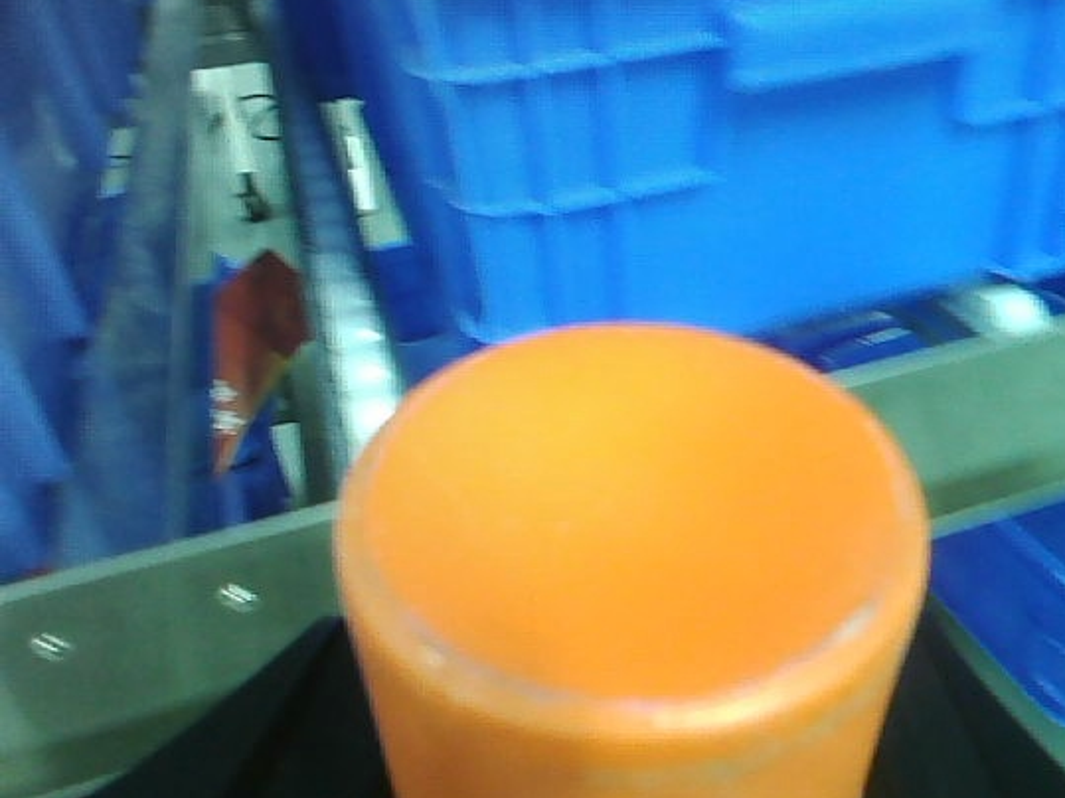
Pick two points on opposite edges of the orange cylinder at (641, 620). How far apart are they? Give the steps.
Actual size ≈ 4.3 cm
Edge pixels: (346, 620), (917, 620)
Size in the image = 917 − 346 = 571 px
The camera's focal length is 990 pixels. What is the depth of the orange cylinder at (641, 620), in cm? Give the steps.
Distance from the camera = focal length × actual size ÷ size in the image = 990 × 4.3 ÷ 571 = 7.5 cm
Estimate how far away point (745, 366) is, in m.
0.090
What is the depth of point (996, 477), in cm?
45.3
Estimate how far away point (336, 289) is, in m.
0.485
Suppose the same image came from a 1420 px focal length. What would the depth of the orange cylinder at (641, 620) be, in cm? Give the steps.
Distance from the camera = focal length × actual size ÷ size in the image = 1420 × 4.3 ÷ 571 = 10.7 cm
